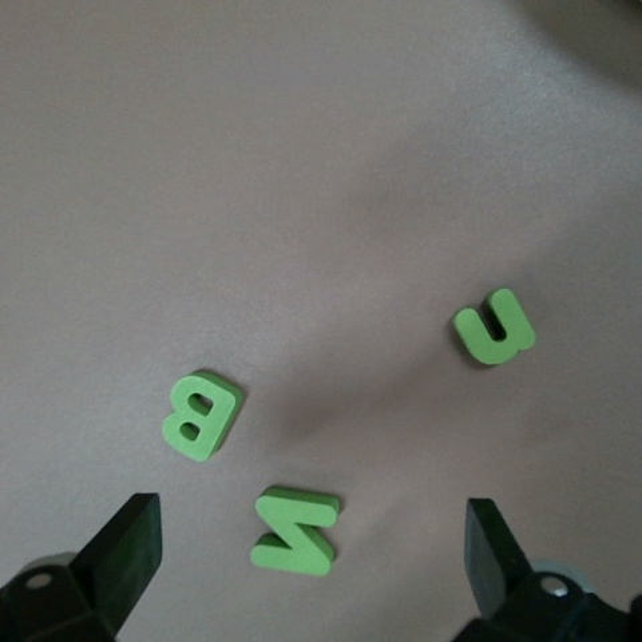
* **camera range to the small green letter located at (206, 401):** 8.1 in.
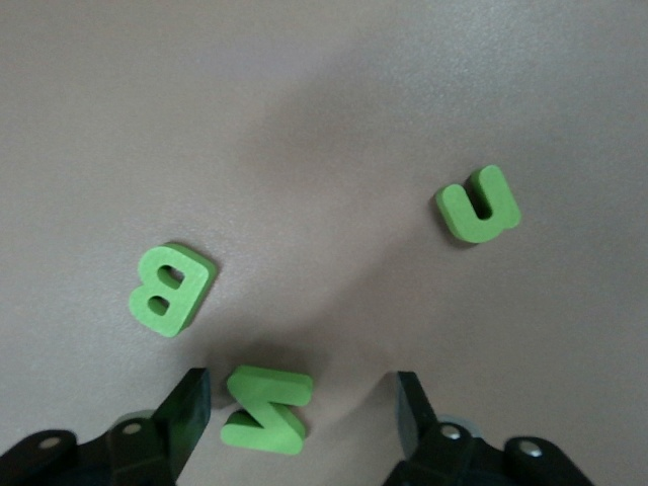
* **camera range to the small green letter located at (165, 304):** 5.9 in.
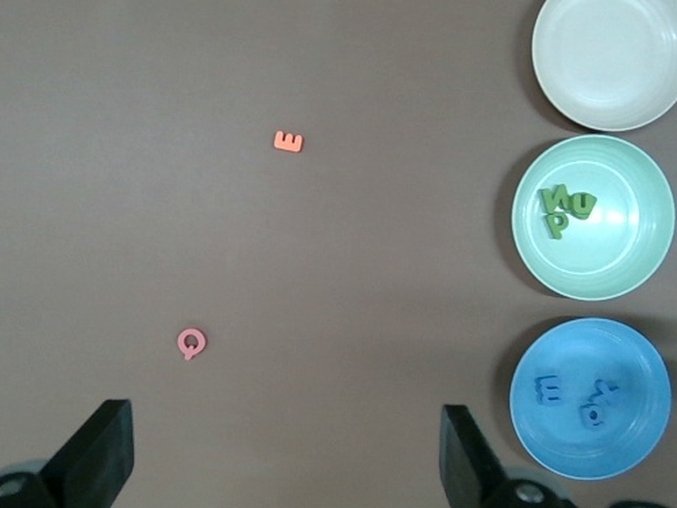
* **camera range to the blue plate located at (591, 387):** 25.4 in.
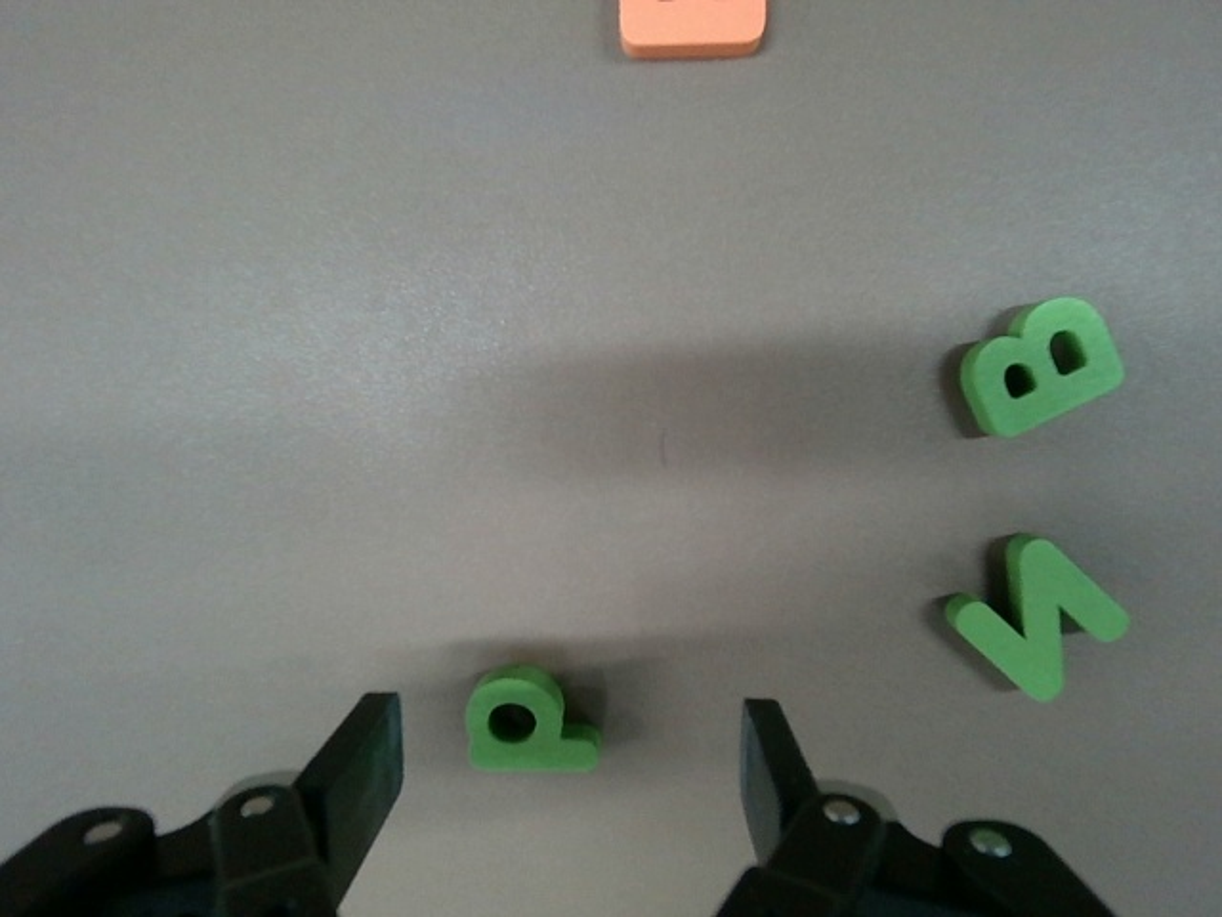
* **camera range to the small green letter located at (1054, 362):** 6.9 in.
